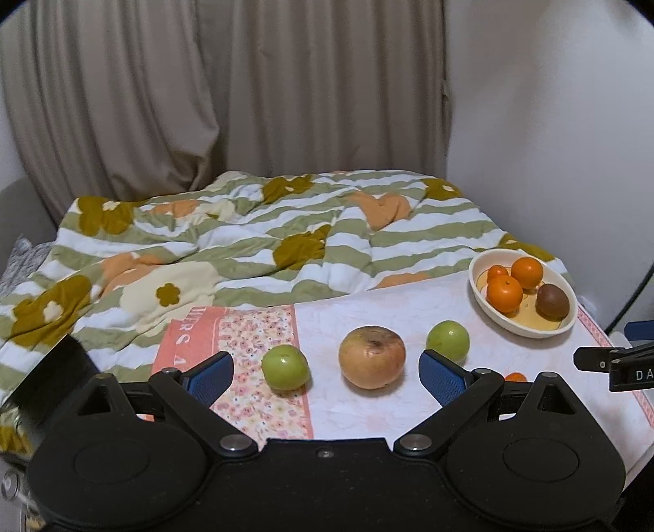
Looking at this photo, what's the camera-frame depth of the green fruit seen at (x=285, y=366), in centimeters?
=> 31.4 cm
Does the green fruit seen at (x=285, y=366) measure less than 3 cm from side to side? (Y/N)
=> N
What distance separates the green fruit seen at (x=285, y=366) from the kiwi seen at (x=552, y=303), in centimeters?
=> 39.3 cm
